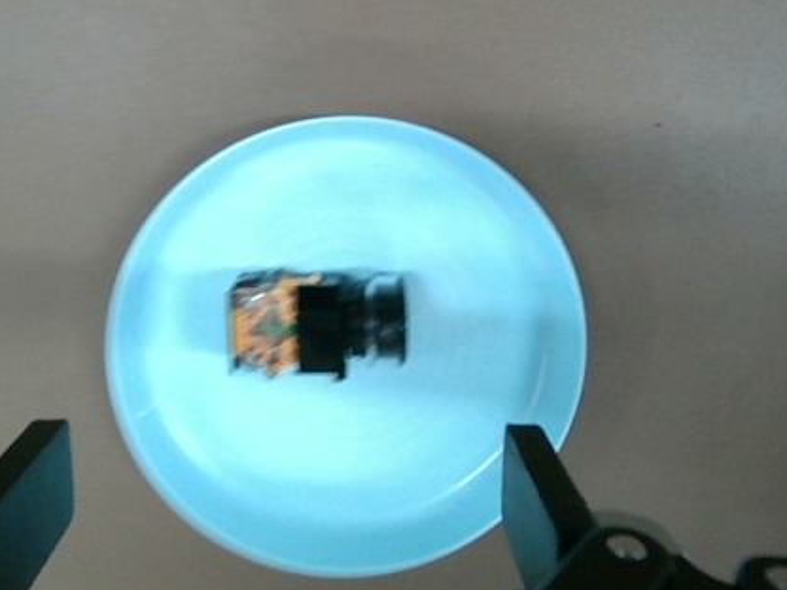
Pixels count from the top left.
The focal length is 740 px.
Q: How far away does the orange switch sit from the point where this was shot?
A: 27.3 centimetres.
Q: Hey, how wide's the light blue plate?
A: 18.7 centimetres.
